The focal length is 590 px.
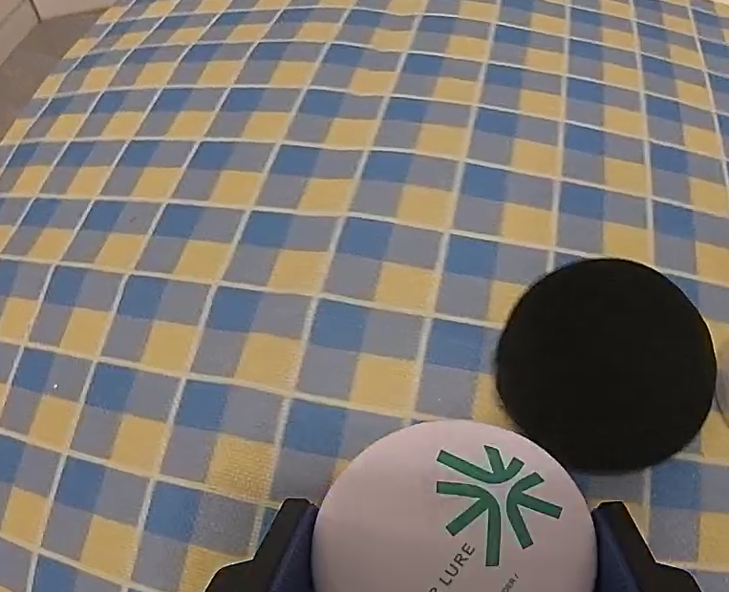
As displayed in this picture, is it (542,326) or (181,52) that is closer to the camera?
(542,326)

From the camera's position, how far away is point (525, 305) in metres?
0.14

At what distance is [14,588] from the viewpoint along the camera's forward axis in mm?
118

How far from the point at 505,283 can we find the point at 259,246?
0.07 meters

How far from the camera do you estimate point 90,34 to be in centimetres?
23.9

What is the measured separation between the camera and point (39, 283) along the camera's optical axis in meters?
0.17

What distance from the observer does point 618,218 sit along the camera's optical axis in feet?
0.52

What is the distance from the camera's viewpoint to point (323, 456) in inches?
5.14

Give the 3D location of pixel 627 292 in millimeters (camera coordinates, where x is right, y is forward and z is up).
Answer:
(62, 131, 2)

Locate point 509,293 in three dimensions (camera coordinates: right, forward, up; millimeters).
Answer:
(37, 148, 1)

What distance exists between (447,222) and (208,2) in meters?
0.17

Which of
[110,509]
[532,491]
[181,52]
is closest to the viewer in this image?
[532,491]

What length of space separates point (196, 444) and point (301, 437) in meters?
0.03

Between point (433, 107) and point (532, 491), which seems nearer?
point (532, 491)

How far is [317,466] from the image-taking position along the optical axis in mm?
130

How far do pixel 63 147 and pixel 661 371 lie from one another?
8.26 inches

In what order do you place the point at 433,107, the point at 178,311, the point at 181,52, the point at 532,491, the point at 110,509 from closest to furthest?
the point at 532,491 → the point at 110,509 → the point at 178,311 → the point at 433,107 → the point at 181,52

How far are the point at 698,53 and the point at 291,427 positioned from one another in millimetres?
214

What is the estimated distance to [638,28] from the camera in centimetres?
21.0

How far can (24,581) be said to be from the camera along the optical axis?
0.391ft

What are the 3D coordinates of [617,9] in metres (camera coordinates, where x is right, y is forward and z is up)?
(0.104, 0.218, 0.129)

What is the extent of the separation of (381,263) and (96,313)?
3.23 inches

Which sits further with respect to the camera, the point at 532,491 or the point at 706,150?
the point at 706,150
